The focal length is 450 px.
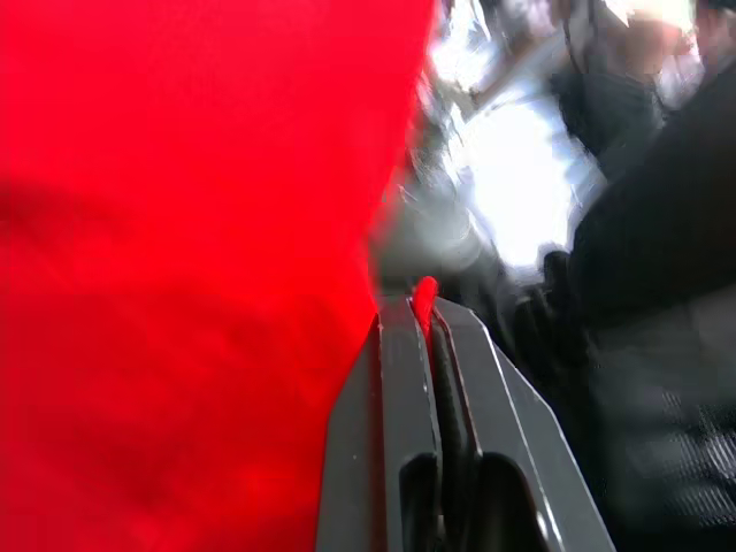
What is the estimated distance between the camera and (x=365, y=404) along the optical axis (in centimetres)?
6.6

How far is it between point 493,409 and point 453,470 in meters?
0.01

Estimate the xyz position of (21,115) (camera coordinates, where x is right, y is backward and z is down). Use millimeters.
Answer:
(-100, -129, -46)

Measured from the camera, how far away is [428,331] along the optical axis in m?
0.08

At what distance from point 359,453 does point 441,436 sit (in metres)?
0.01

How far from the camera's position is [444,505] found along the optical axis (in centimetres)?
6.3

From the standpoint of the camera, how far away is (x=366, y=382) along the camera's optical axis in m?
0.07

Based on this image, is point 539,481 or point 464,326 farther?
point 464,326

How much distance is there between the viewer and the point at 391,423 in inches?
2.42

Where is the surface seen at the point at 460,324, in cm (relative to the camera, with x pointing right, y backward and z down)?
(1.6, -7.8, 0.9)

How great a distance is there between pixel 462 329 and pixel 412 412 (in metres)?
0.02

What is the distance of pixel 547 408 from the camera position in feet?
0.21

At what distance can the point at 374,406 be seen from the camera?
6.6 centimetres

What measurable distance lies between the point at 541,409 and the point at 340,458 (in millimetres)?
30

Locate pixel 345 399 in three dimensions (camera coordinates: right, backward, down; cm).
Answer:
(-0.3, -6.7, 1.9)

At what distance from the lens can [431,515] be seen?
61mm

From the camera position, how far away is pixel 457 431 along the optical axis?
6.3 centimetres
